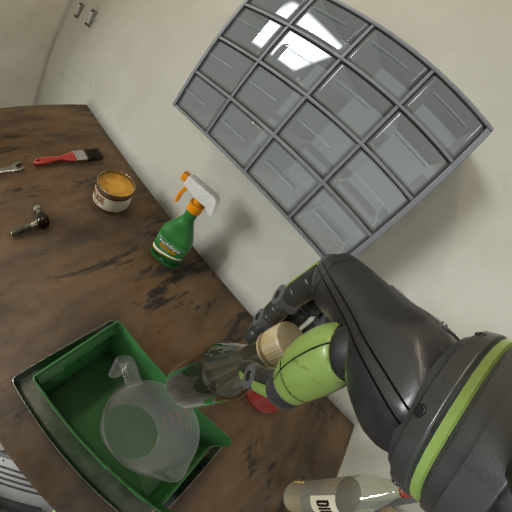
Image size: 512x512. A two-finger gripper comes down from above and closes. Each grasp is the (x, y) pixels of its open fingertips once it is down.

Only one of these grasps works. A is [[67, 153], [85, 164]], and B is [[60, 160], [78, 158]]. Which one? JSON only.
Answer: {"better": "A", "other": "too_narrow"}

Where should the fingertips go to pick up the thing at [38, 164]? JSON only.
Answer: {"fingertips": [[66, 151], [80, 167]]}

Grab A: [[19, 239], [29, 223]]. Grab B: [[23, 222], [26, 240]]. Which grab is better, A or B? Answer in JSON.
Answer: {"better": "B", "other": "slips"}

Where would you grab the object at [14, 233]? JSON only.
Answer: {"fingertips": [[24, 220], [43, 237]]}

